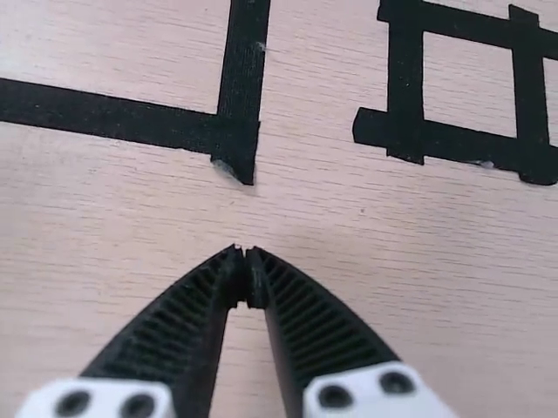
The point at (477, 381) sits 165 mm from the camera.
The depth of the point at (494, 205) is 186 mm.
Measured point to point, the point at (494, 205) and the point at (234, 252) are 131 mm apart.
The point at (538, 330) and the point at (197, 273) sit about 156 mm from each other.
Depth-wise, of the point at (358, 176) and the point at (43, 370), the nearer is the point at (43, 370).
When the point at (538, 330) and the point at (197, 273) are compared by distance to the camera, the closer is the point at (197, 273).
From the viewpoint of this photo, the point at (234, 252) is 126 mm away.
